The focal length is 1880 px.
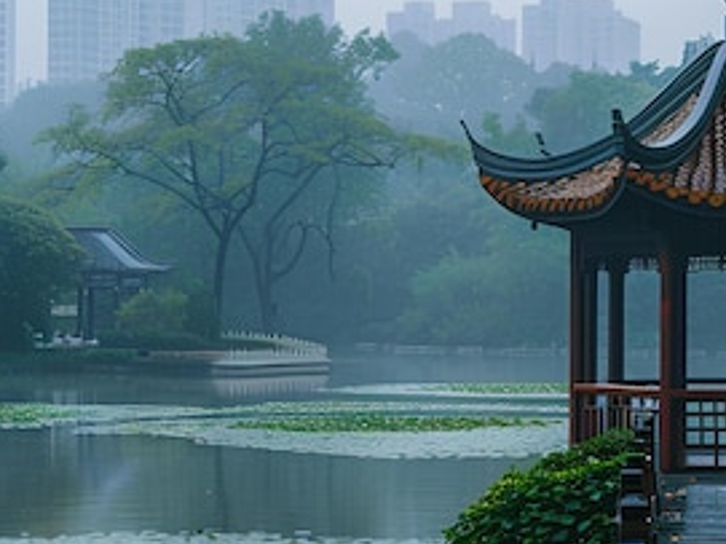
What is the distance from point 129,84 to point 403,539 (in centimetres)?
4718

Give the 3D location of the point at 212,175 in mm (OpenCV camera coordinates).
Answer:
(-5756, -3688, 72574)

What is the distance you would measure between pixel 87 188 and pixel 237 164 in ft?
44.0

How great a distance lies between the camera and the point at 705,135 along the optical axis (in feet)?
57.1

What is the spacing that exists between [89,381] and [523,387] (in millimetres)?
12367

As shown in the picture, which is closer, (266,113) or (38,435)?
(38,435)

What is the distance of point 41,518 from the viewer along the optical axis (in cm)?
1936

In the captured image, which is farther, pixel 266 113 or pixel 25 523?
pixel 266 113

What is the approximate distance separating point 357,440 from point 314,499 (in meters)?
9.36

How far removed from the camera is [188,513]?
65.1ft

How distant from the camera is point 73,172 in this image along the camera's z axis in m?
66.5

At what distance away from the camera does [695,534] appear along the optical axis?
12937mm

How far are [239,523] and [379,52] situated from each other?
5033cm

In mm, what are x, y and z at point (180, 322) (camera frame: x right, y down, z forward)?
(-5941, 1664, 61400)

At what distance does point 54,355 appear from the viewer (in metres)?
59.3

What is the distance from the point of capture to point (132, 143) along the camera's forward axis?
63862mm

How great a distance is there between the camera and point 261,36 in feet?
233

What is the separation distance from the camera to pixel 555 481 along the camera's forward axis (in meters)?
14.6

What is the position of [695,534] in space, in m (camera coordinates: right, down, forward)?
(2.30, 1.82, 12.94)

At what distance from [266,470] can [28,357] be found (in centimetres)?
3413

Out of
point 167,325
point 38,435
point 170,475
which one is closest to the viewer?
point 170,475

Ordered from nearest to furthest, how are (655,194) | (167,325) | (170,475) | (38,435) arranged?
1. (655,194)
2. (170,475)
3. (38,435)
4. (167,325)
